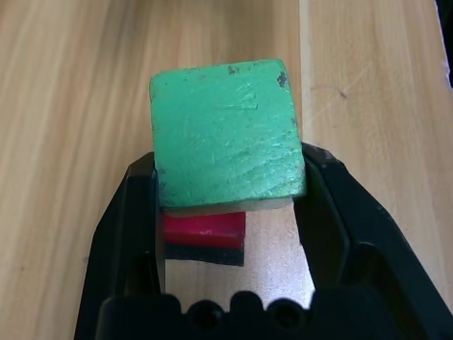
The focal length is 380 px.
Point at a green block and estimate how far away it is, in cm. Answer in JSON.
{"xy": [227, 143], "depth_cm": 10.6}
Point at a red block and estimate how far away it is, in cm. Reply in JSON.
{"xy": [218, 230], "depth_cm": 16.7}
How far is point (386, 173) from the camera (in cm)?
21.4
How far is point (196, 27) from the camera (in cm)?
26.2
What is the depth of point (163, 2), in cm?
27.2
